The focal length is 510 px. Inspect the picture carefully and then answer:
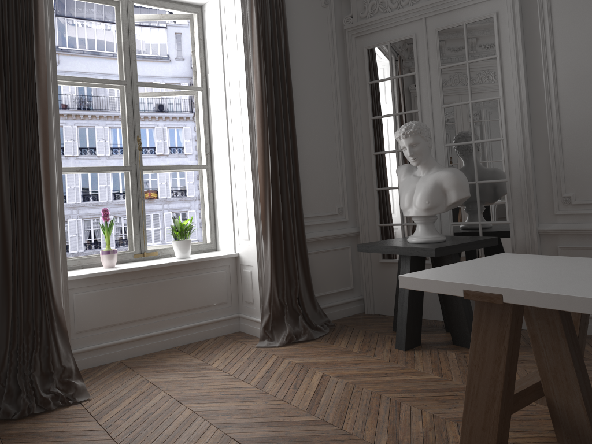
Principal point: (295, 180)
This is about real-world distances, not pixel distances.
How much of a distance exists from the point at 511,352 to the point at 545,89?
2.51m

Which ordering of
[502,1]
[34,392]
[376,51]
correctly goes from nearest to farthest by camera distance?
[34,392]
[502,1]
[376,51]

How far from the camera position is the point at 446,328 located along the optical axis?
13.4ft

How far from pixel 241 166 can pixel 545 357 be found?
9.19 ft

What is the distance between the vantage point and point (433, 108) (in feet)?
14.5

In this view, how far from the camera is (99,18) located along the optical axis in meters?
7.11

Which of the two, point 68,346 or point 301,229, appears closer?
point 68,346

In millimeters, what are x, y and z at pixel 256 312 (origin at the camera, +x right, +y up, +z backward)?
(-334, -1112, -4307)

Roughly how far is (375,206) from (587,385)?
269 centimetres

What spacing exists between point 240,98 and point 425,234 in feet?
6.29

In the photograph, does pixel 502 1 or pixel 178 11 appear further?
pixel 178 11

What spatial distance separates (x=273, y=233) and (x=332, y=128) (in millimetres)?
1249

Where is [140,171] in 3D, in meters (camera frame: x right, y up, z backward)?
(-1.33, 0.08, -4.38)

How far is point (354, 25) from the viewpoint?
4842 millimetres

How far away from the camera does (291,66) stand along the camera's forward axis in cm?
461

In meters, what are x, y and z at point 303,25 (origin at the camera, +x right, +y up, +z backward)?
(0.07, 1.44, -4.73)

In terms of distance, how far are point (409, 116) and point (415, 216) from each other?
1.15 metres

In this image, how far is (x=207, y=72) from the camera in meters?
4.83

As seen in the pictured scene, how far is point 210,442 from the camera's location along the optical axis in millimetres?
2467

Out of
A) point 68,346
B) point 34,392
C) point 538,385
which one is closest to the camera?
point 538,385

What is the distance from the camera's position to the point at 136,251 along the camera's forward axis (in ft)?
14.2

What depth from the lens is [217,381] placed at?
10.8 feet
